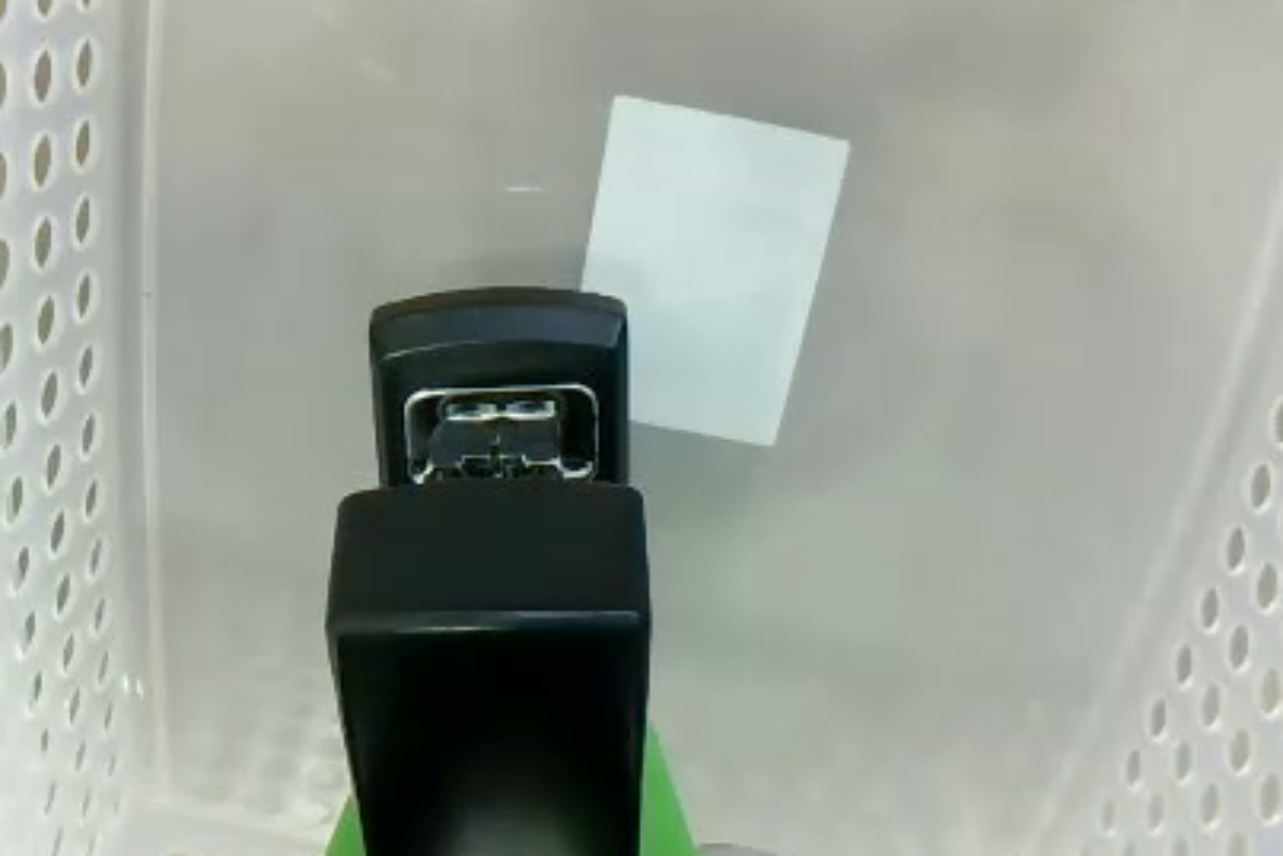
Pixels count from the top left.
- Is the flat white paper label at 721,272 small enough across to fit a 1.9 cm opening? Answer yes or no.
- No
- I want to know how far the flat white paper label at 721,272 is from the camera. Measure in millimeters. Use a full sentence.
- The flat white paper label at 721,272 appears at a camera distance of 170 mm.
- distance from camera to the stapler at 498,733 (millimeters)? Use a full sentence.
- Relative to the camera, the stapler at 498,733 sits at a depth of 95 mm.
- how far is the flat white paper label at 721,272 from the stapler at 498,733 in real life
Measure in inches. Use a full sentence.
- The Euclidean distance from the stapler at 498,733 to the flat white paper label at 721,272 measures 3.8 in.
